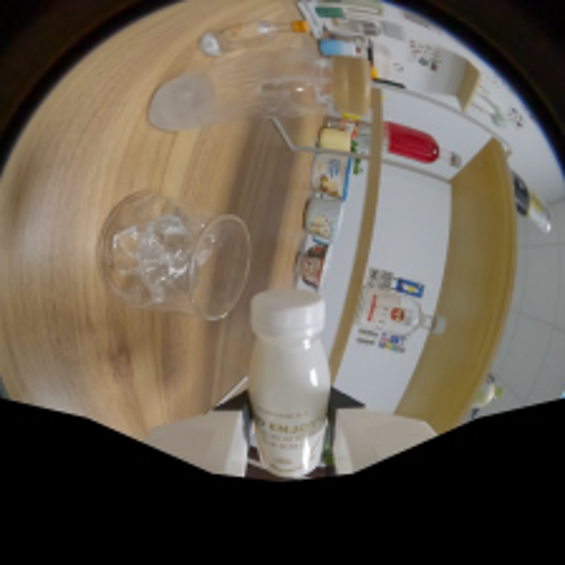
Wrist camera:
What's the distance from my viewpoint to the white bottle located at (288, 379), in inches? -> I'd estimate 3.7 in.
What's the distance from my viewpoint to the spot at pixel (324, 127), in inches? -> I'd estimate 21.6 in.
What's the distance from my viewpoint to the red bottle located at (414, 142), in inches? -> I'd estimate 6.1 in.
